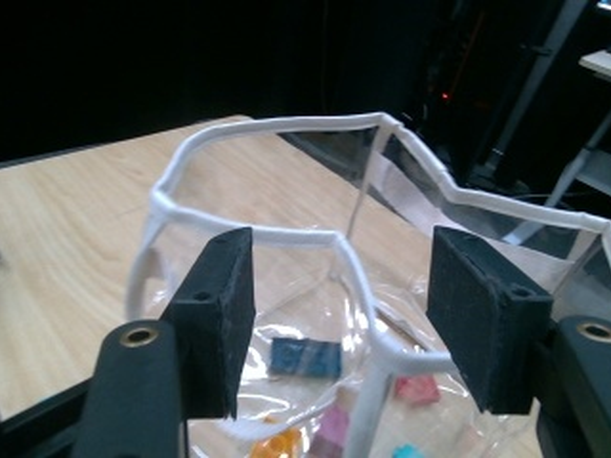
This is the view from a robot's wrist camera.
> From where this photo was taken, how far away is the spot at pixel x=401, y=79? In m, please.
1.51
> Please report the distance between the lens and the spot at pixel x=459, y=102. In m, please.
1.98
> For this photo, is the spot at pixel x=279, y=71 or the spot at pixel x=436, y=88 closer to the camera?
spot at pixel x=279, y=71
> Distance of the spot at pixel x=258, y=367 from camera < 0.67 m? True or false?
True.
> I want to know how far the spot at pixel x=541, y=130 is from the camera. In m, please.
1.85
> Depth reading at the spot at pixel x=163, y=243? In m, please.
0.21
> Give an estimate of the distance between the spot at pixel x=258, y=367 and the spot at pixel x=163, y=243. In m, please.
0.19
